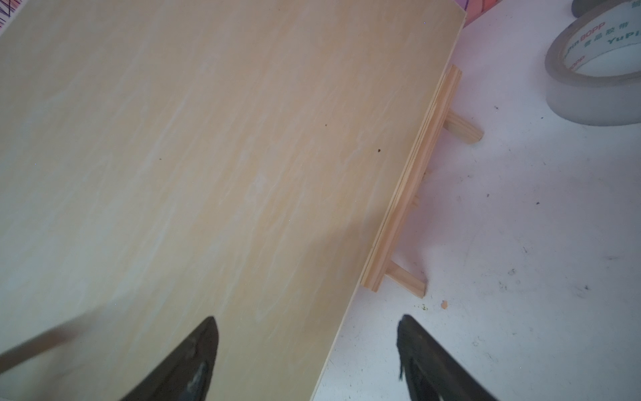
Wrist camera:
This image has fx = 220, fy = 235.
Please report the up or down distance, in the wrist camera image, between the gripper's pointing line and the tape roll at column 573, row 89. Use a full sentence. Looking through the wrist camera, the vertical separation between the gripper's forward line and the tape roll at column 573, row 89 is 0.081m up.
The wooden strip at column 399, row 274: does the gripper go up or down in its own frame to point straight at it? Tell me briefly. It's down in the gripper's frame.
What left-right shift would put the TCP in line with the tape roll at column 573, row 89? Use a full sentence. The off-center distance of the tape roll at column 573, row 89 from the gripper centerline is 0.231m to the right.
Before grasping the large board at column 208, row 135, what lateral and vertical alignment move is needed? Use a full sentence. In the plane normal to the approach direction, the tool must move to align with the large board at column 208, row 135 by 0.077m to the left and 0.053m up.
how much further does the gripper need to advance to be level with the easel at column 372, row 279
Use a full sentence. The approach-axis offset between the TCP and the easel at column 372, row 279 is 0.084m.
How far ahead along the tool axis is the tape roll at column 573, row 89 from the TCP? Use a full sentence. The approach depth from the fingertips to the tape roll at column 573, row 89 is about 0.156m.
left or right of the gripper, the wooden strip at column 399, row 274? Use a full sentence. The wooden strip at column 399, row 274 lies to the gripper's right.
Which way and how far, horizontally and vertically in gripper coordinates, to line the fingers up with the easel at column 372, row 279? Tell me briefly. Go 0.054m to the right and 0.057m down.
